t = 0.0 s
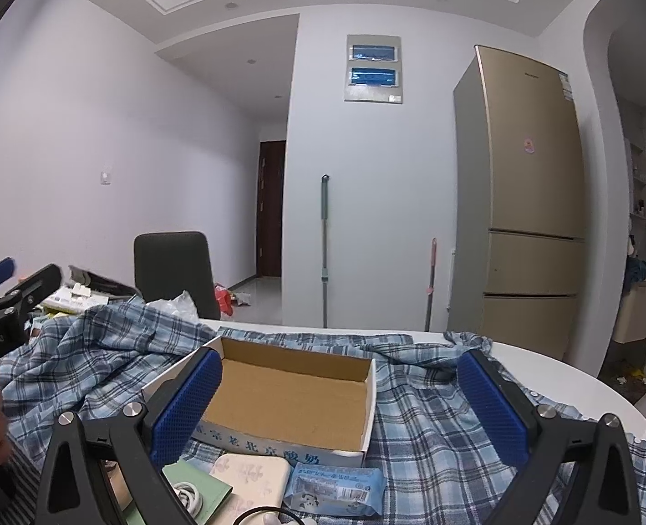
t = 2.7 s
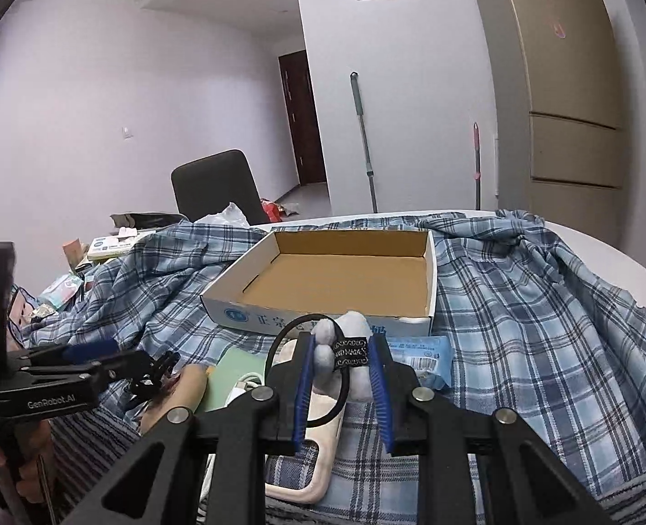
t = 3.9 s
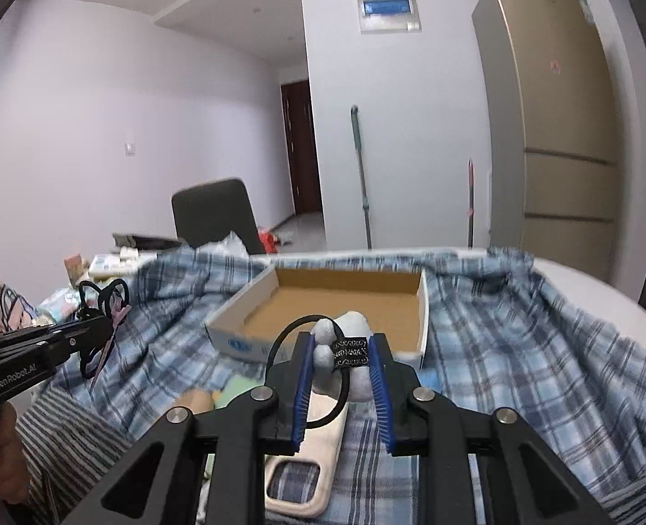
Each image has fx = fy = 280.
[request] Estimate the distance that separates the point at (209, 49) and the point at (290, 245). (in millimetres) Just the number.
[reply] 2418
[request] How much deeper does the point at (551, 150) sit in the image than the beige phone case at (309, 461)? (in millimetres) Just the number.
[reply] 553
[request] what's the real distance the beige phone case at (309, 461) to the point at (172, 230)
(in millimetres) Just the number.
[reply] 2223
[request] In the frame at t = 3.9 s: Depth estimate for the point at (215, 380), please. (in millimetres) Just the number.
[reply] 273
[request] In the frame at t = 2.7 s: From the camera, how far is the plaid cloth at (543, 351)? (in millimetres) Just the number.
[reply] 185
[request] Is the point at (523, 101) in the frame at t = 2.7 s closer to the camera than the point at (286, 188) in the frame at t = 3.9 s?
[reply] Yes
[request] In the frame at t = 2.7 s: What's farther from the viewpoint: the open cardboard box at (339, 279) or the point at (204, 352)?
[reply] open cardboard box at (339, 279)
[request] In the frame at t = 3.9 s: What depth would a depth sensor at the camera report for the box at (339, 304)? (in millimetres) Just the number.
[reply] 397
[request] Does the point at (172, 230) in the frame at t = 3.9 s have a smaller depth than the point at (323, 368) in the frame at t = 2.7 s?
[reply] No
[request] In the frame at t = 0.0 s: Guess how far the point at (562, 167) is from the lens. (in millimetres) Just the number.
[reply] 790
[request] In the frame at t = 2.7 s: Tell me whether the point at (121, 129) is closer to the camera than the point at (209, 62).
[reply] Yes
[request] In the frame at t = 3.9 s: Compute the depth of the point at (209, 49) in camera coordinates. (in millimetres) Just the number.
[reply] 2079
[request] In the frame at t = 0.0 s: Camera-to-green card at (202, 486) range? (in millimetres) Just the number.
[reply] 145
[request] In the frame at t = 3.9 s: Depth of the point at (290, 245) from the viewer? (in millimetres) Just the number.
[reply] 3158
